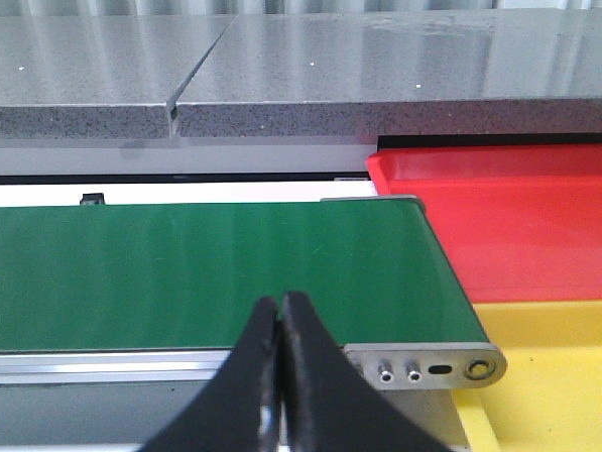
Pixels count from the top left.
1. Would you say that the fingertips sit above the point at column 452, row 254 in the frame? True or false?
False.
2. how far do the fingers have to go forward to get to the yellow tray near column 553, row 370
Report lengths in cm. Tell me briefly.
16.5 cm along the approach axis.
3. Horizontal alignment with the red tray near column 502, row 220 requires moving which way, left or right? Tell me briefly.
I'm going with right.
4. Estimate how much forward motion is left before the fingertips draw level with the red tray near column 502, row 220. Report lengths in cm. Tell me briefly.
34.7 cm ahead.
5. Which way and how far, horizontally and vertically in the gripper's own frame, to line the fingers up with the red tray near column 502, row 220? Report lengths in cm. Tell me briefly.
Move 21.2 cm right and 11.8 cm down.
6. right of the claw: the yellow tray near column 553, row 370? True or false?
true
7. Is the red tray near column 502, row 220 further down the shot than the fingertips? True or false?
False.
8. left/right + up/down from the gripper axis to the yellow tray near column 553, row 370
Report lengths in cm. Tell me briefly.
You'd move 17.3 cm right and 14.5 cm down.
